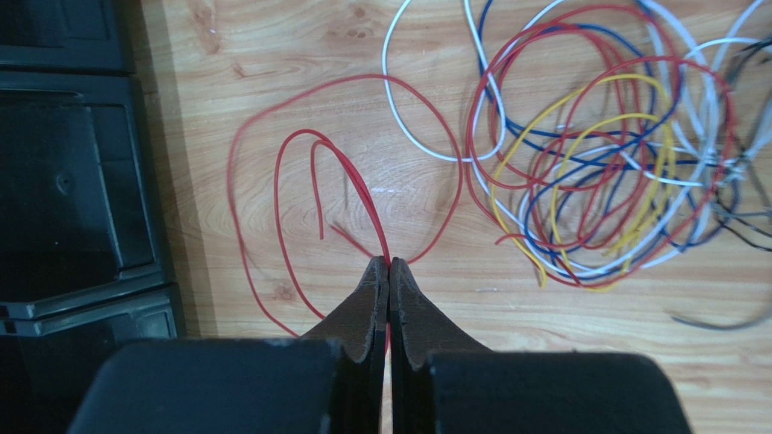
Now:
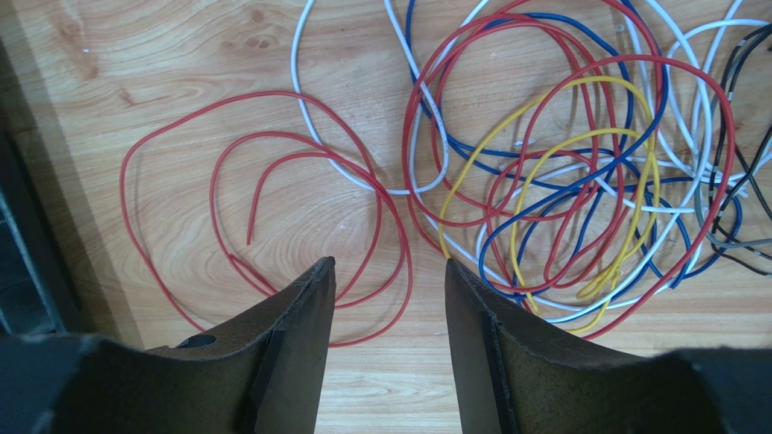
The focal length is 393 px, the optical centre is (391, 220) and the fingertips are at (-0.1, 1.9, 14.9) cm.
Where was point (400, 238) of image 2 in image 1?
[455, 201]
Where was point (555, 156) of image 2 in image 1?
[590, 137]
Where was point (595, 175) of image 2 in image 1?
[621, 152]
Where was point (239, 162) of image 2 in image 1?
[326, 129]
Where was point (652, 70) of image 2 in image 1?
[670, 74]
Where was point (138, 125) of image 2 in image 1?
[244, 93]
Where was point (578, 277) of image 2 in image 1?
[603, 242]
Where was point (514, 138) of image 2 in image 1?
[557, 122]
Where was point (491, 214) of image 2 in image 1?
[534, 183]
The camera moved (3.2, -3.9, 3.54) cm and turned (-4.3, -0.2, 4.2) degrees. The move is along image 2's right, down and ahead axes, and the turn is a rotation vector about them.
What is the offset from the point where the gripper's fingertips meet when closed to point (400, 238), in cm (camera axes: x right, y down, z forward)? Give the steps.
Match in image 1: (455, 201)
Lens distortion: small
Corrected for the turn = (455, 201) rotated by (4.3, 0.2, -4.2) degrees = (454, 167)
Shift in y = 167 − 238 = -71 px
Pixels from centre = 167 − 220 = -53 px
Depth = (focal length × move down − pixels from centre × move ahead) ÷ shift = (393 × (-3.9) − (-53) × 3.54) ÷ (-71) = (-1532.7 − (-187.62)) ÷ (-71) = -1345.08 ÷ (-71) = 18.9 cm
Right of the camera = (x − centre x) × depth ÷ focal length = (400 − 391) × 18.9 ÷ 393 = 0.4 cm
Down from the camera = (y − centre y) × depth ÷ focal length = (238 − 220) × 18.9 ÷ 393 = 0.9 cm
Offset = (right, down, depth) − fingertips = (0.4, 0.9, 18.9) − (-0.1, 1.9, 14.9) = (0.5, -1.0, 4.0) cm
Would the fingertips close on that exact spot? no
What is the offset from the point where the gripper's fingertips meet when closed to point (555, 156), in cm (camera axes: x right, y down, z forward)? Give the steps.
Match in image 1: (590, 137)
Lens distortion: small
Corrected for the turn = (590, 137) rotated by (4.3, 0.2, -4.2) degrees = (588, 91)
Shift in y = 91 − 156 = -65 px
Pixels from centre = 91 − 220 = -129 px
Depth = (focal length × move down − pixels from centre × move ahead) ÷ shift = (393 × (-3.9) − (-129) × 3.54) ÷ (-65) = (-1532.7 − (-456.66)) ÷ (-65) = -1076.04 ÷ (-65) = 16.6 cm
Right of the camera = (x − centre x) × depth ÷ focal length = (555 − 391) × 16.6 ÷ 393 = 6.9 cm
Down from the camera = (y − centre y) × depth ÷ focal length = (156 − 220) × 16.6 ÷ 393 = -2.7 cm
Offset = (right, down, depth) − fingertips = (6.9, -2.7, 16.6) − (-0.1, 1.9, 14.9) = (7.0, -4.6, 1.7) cm
Would the fingertips close on that exact spot? no
